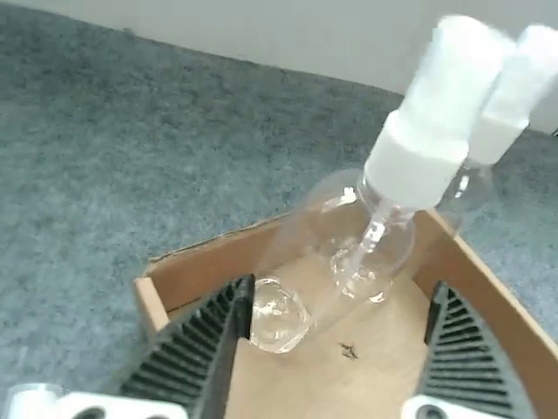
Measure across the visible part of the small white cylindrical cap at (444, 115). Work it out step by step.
True span ≈ 1.7 cm
Opposite edges: (406, 96), (471, 129)
Span in the image = √((471 − 406)² + (129 − 96)²) = 73 px
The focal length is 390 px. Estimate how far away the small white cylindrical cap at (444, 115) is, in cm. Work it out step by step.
Depth = focal length × true span ÷ span in the image = 390 × 1.7 ÷ 73 = 9.1 cm
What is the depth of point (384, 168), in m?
0.102
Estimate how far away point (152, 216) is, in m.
0.213
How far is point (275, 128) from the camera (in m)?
0.287
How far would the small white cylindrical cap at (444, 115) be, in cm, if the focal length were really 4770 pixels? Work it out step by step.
Depth = focal length × true span ÷ span in the image = 4770 × 1.7 ÷ 73 = 111.1 cm
